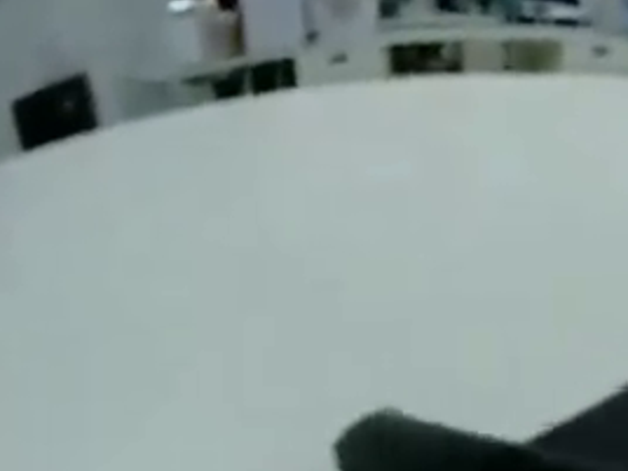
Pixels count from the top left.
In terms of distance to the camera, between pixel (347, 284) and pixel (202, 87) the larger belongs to pixel (202, 87).
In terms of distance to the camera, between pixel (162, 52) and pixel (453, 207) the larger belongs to pixel (162, 52).
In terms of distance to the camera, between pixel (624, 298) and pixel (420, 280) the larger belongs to pixel (420, 280).
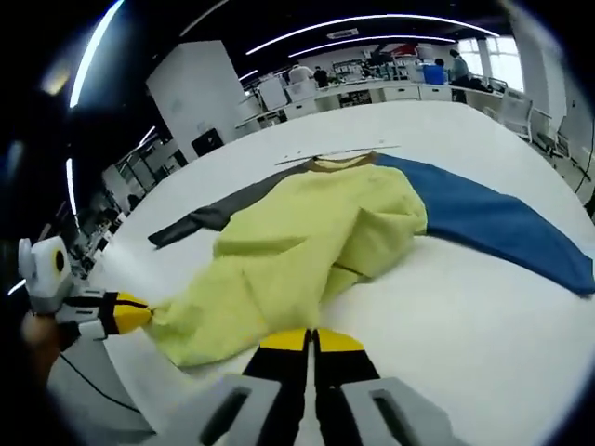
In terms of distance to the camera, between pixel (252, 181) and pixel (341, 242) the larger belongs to pixel (252, 181).
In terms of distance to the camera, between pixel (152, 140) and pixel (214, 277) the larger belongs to pixel (152, 140).
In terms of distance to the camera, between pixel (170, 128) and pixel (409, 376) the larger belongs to pixel (170, 128).
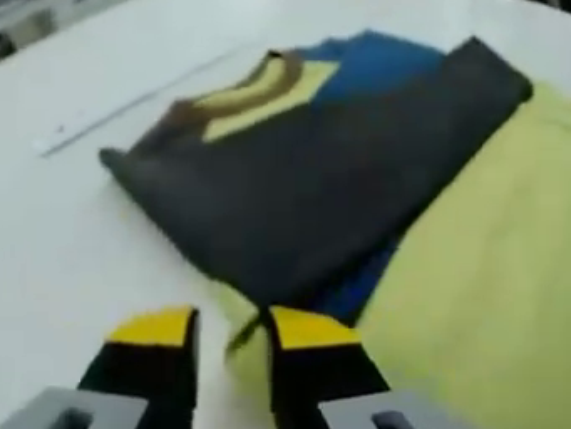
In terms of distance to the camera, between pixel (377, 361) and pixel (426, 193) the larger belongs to pixel (426, 193).
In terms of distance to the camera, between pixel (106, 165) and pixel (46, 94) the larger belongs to pixel (46, 94).
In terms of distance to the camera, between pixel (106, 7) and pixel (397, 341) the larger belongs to pixel (106, 7).
